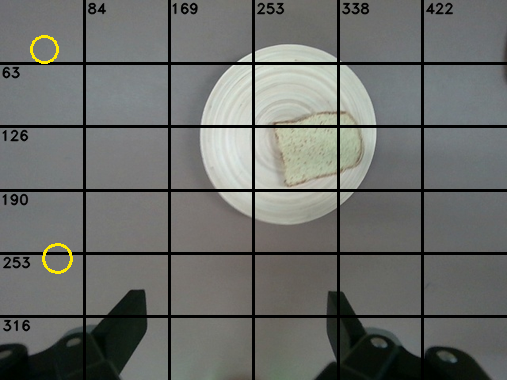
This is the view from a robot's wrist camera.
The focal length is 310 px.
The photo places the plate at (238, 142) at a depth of 54.6 cm.
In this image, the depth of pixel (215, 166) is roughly 53.7 cm.
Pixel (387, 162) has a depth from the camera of 58.6 cm.
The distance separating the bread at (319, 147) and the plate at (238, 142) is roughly 14.2 cm.
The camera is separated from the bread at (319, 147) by 53.5 cm.
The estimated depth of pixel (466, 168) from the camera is 59.3 cm.
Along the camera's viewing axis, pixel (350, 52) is 53.9 cm out.
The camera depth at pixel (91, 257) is 59.8 cm.
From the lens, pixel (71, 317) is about 62.4 cm away.
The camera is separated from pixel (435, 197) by 60.4 cm.
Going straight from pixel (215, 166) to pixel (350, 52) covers 31.3 cm.
